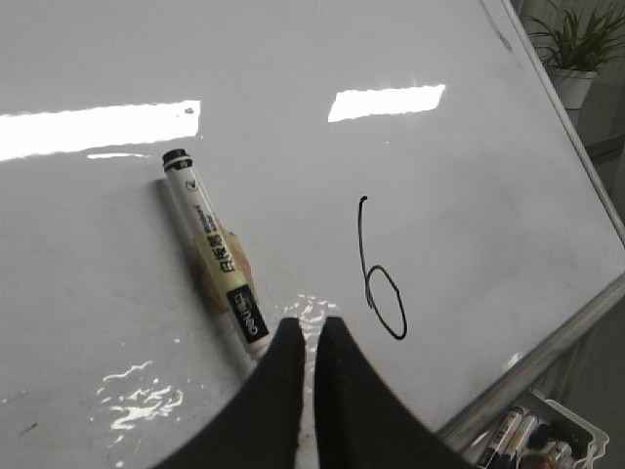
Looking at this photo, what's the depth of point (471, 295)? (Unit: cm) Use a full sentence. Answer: Measured from the camera, point (471, 295) is 38.8 cm away.
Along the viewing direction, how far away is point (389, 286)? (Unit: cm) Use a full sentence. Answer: The depth of point (389, 286) is 34.0 cm.
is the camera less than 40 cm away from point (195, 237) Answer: yes
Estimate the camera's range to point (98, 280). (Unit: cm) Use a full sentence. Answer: Point (98, 280) sits 23.2 cm from the camera.
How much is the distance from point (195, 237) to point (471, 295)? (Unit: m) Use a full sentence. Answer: As the crow flies, point (195, 237) to point (471, 295) is 0.239 m.
